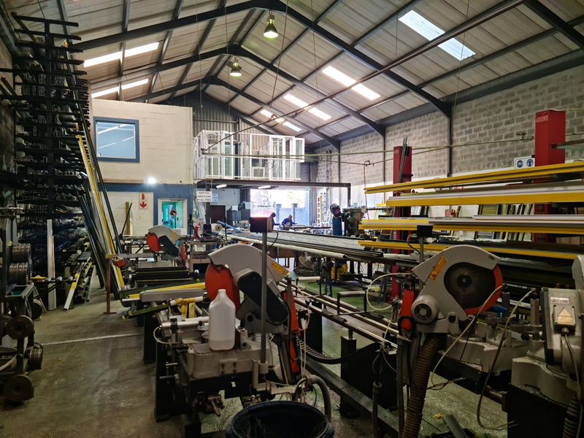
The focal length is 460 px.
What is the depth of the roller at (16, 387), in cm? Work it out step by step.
Opposite edges: (2, 389), (34, 389)
True size ≈ 25.7 cm
Apparent size = 34 − 2 = 32 px
Depth = focal length × true size / apparent size = 460 × 25.7 / 32 = 369.4 cm
